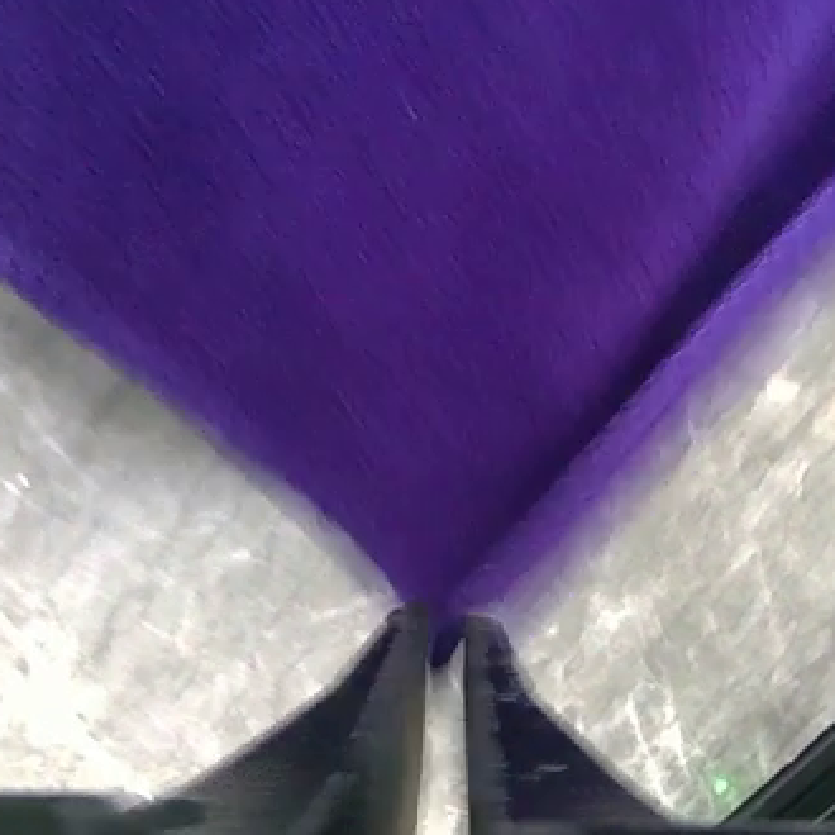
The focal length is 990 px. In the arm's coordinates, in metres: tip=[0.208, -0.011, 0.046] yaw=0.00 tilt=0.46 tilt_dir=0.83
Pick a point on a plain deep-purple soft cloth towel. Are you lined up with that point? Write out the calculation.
Plain deep-purple soft cloth towel: pixel (423, 188)
Where the gripper would land: (384, 506)
Offset right in the picture ≈ 0.009 m
Offset up in the picture ≈ 0.056 m
Picture right, in the arm's axes = (cos(yaw), sin(yaw)) = (cos(0.00), sin(0.00)) = (1.000, 0.000)
Picture up, in the arm's axes = (-sin(yaw), cos(yaw)) = (0.000, 1.000)
Move = offset right × picture right + offset up × picture up = 0.009 × (1.000, 0.000) + 0.056 × (0.000, 1.000) = (0.009, 0.056) m
New position = tip + move = (0.208, -0.011) + (0.009, 0.056) = (0.217, 0.045) m
Length of the move = √(0.009² + 0.056²) = 0.057 m
Lined up (within 0.02 m)? 0.057 ≥ 0.02, so no
